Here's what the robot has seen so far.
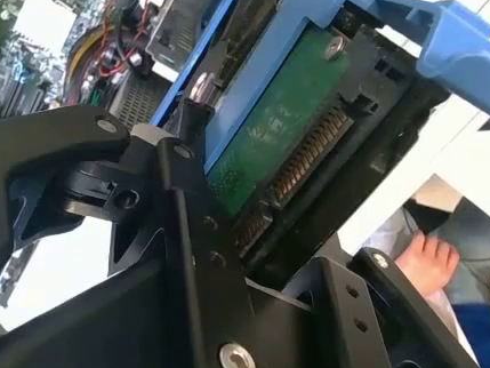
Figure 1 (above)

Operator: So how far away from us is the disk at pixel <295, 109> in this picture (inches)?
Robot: 4.4 inches
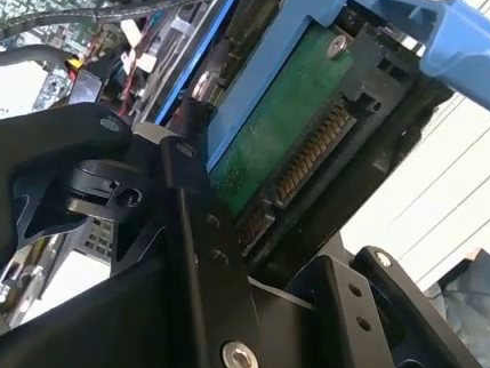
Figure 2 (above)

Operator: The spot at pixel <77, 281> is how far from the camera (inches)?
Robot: 9.4 inches
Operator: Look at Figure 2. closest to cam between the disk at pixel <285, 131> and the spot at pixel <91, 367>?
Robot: the spot at pixel <91, 367>
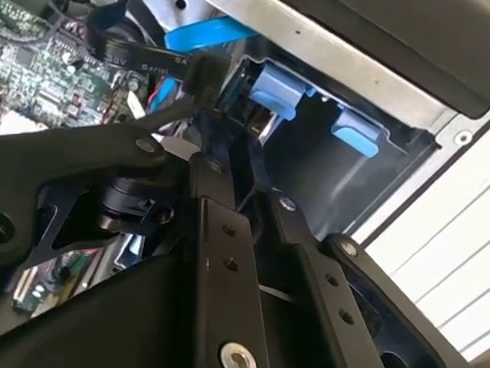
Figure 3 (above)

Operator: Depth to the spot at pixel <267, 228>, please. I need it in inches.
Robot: 4.8 inches
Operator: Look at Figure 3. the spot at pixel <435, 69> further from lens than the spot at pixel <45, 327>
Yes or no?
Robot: yes
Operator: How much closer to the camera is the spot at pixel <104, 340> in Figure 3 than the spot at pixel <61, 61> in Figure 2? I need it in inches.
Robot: 2.6 inches
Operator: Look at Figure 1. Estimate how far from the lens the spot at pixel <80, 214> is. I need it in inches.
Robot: 4.1 inches
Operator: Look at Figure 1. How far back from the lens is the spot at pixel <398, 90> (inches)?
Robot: 3.6 inches
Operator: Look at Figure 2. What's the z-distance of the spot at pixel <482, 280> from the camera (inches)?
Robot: 33.0 inches
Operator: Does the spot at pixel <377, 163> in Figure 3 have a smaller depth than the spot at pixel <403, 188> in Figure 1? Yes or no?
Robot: yes
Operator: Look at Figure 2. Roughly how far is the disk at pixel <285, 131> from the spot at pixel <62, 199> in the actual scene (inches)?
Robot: 2.2 inches
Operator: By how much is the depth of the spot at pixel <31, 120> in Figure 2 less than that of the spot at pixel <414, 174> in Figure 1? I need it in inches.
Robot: 17.8 inches
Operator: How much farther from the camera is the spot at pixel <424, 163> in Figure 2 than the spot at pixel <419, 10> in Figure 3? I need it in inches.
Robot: 11.1 inches
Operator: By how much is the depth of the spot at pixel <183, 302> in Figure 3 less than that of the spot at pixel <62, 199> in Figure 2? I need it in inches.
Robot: 0.8 inches
